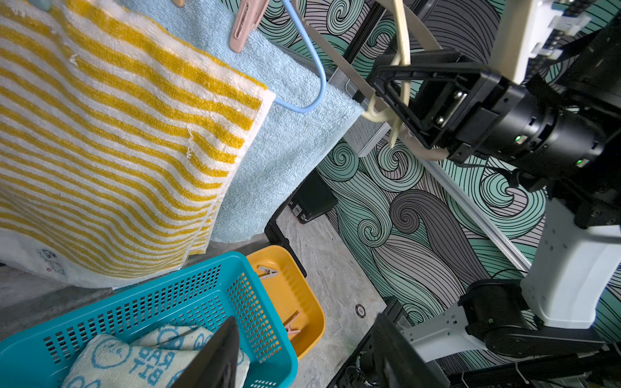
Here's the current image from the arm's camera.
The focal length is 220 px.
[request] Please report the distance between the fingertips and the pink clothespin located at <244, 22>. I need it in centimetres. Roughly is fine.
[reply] Around 23 centimetres
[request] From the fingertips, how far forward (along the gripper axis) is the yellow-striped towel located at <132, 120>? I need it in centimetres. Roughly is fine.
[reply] Around 11 centimetres
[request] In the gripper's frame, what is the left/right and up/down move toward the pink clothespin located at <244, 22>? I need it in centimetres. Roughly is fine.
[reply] 6 centimetres to the left; 13 centimetres up
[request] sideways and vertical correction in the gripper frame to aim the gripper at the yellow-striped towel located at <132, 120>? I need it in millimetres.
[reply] 135 millimetres to the left; 62 millimetres up
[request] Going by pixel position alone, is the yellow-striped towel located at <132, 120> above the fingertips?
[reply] Yes
